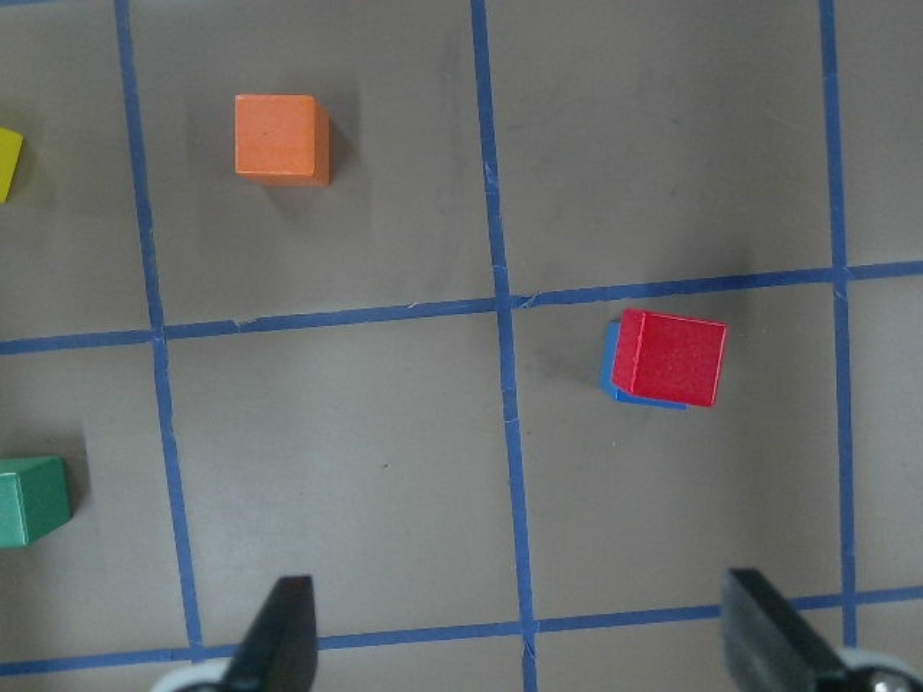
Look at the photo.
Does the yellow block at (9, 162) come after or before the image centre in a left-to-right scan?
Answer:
before
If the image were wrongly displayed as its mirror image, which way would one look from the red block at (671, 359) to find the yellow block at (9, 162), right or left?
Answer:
right
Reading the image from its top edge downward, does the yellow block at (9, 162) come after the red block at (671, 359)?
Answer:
no
